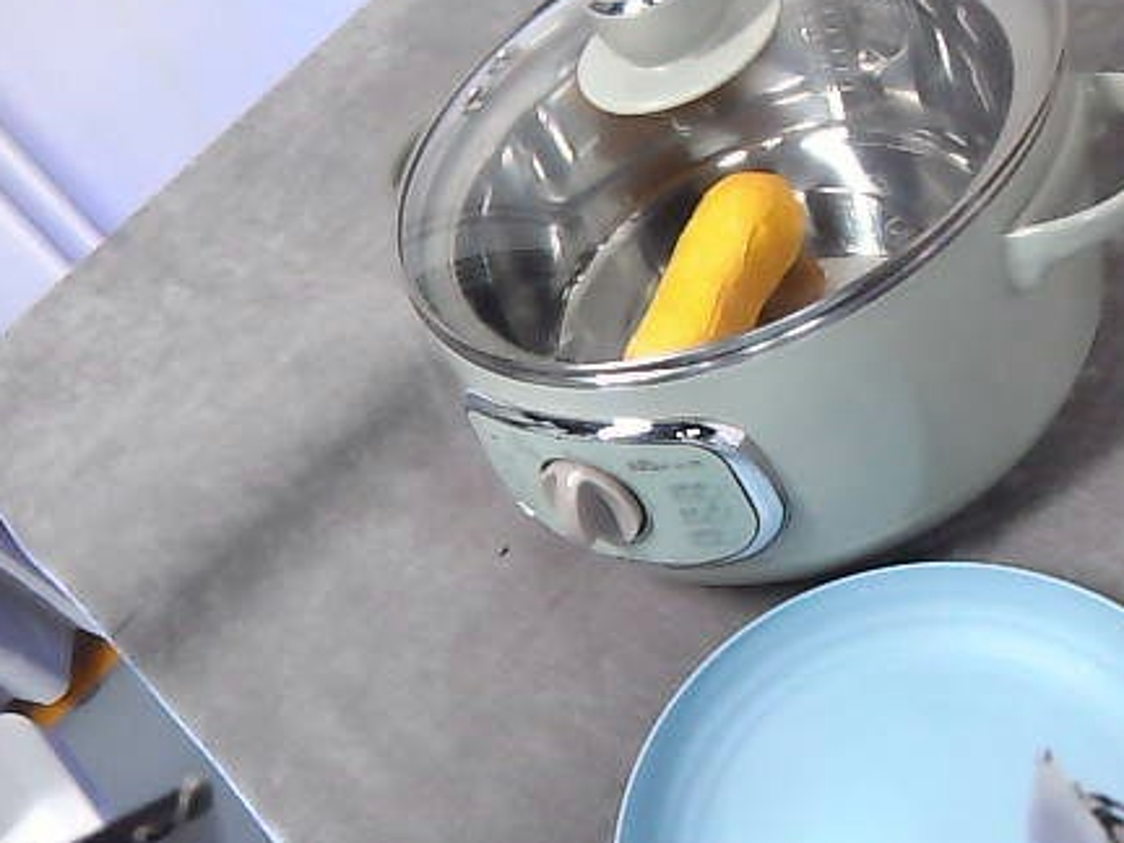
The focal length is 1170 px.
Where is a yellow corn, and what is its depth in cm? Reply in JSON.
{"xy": [740, 240], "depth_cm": 44.8}
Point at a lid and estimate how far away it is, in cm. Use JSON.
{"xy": [891, 89], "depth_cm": 46.4}
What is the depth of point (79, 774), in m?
0.562
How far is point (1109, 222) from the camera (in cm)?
34.1
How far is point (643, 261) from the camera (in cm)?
52.0
